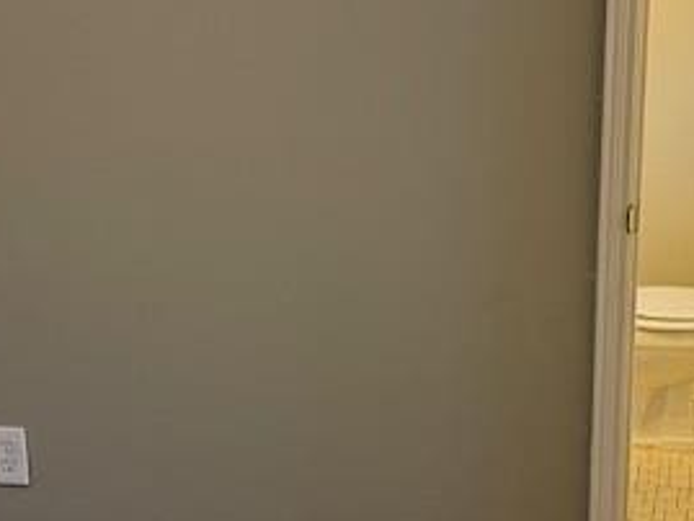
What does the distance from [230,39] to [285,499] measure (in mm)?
853

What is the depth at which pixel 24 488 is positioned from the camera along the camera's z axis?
2915mm

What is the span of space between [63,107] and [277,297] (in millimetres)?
513

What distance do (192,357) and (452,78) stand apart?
0.72m

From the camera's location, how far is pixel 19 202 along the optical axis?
2.78 meters

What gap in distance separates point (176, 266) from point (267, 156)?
0.27 meters

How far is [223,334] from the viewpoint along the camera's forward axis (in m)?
2.74

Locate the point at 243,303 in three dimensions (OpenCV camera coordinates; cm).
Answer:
(-19, 8, 272)

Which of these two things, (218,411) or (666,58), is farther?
(666,58)

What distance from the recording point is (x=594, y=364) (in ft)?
8.40

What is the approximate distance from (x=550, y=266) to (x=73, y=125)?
897 mm

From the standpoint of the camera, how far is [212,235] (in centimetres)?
270

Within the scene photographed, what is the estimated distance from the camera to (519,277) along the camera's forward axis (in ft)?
8.47

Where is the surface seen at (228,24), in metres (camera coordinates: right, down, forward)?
(-0.20, -0.41, 2.61)

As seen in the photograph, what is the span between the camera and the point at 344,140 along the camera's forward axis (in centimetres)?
260

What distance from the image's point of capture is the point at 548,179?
99.3 inches

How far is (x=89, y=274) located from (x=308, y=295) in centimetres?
42

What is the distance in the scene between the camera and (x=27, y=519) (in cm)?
293

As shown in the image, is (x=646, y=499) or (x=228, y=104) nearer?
(x=228, y=104)

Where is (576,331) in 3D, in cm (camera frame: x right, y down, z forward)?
(40, 12, 257)

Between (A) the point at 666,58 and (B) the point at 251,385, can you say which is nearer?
(B) the point at 251,385
